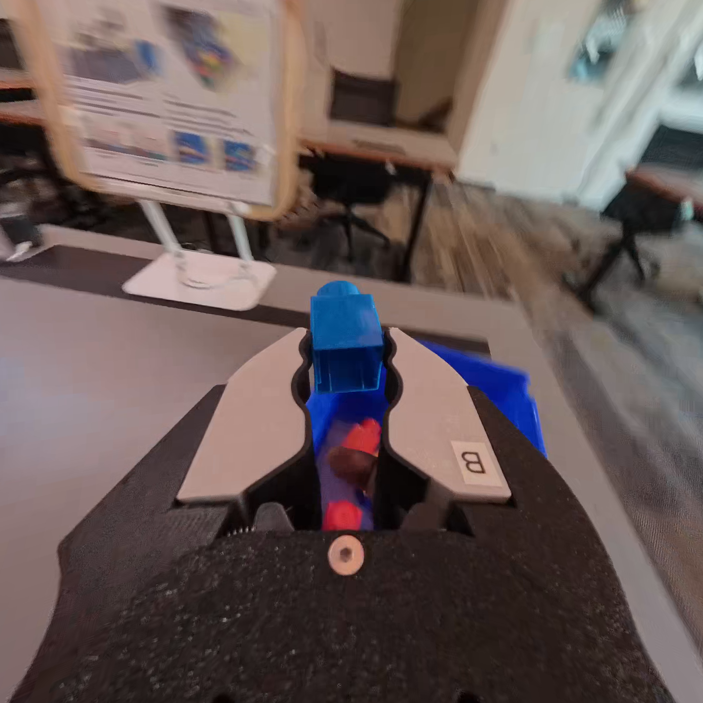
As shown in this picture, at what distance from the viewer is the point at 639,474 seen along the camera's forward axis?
1137 mm

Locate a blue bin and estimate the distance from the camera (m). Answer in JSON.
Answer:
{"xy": [494, 384], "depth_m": 0.338}

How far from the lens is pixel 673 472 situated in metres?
1.160

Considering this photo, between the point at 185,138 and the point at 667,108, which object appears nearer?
the point at 185,138

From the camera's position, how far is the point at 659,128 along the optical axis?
1939 mm

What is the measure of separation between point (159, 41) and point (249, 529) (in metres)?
0.536

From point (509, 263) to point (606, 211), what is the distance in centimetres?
87.4

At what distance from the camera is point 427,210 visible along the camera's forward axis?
3151mm

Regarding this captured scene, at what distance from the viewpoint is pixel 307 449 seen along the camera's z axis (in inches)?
2.85

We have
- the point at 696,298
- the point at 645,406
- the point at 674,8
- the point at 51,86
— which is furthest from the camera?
the point at 674,8

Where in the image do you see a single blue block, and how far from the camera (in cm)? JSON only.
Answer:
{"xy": [345, 342], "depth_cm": 12.5}

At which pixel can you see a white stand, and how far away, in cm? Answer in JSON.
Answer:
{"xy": [197, 277], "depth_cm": 54.4}

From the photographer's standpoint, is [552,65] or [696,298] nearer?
[696,298]

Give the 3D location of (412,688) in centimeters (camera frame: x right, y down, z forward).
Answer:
(0.8, 4.3, 3.8)

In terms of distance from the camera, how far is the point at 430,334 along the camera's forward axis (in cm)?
51.7

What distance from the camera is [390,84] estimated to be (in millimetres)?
1916

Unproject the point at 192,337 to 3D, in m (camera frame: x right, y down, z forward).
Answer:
(-0.242, -0.021, 0.448)

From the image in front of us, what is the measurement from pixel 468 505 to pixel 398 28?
695.1 cm

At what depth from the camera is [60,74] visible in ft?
1.235

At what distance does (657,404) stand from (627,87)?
394.0 cm
